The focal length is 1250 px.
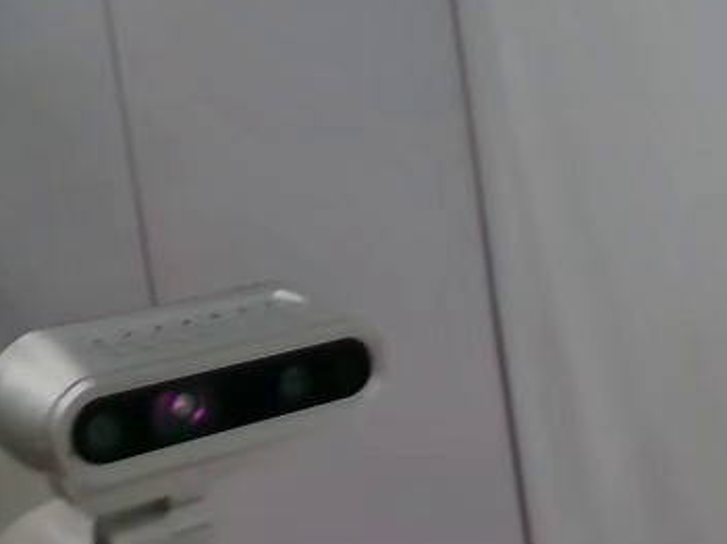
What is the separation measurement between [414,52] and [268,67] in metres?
0.12

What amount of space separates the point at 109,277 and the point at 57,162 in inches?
3.80

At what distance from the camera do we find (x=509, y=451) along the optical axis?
106.3cm

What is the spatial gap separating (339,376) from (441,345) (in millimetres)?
800

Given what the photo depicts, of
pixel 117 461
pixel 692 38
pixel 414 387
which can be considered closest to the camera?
pixel 117 461

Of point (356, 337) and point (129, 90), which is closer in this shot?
point (356, 337)

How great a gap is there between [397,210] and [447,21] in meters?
0.16

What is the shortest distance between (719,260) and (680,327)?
0.07 metres

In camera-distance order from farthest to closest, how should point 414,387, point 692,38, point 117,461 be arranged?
point 414,387
point 692,38
point 117,461

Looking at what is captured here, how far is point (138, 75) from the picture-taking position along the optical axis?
98.1 cm

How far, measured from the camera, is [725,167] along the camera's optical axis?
2.440ft

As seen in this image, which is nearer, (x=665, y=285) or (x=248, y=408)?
(x=248, y=408)

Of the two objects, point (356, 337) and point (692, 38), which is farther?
point (692, 38)

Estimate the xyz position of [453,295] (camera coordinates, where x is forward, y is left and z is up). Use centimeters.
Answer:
(104.5, -7.5, -2.0)

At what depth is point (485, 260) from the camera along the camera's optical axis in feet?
3.48

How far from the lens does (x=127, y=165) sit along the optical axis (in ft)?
3.27

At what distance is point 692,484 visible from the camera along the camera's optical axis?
32.89 inches

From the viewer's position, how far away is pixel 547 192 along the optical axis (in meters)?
0.98

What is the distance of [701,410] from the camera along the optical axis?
0.81m

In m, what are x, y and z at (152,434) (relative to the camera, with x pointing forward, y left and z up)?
(0.227, 0.037, -0.029)

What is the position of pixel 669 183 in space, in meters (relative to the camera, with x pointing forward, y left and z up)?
(0.806, -0.199, 0.057)

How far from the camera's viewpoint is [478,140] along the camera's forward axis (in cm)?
107.5

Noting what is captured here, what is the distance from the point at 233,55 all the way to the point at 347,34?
9.4cm
